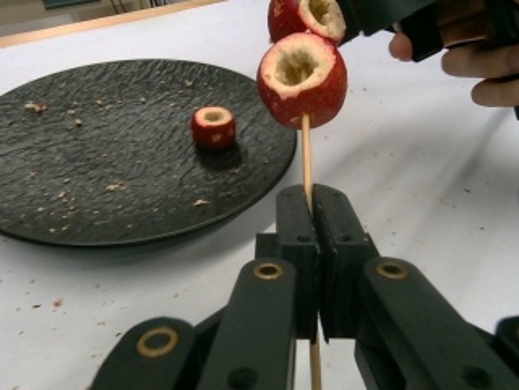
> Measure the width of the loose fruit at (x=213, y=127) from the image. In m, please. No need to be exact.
0.03m
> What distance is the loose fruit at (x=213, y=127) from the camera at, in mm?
227mm
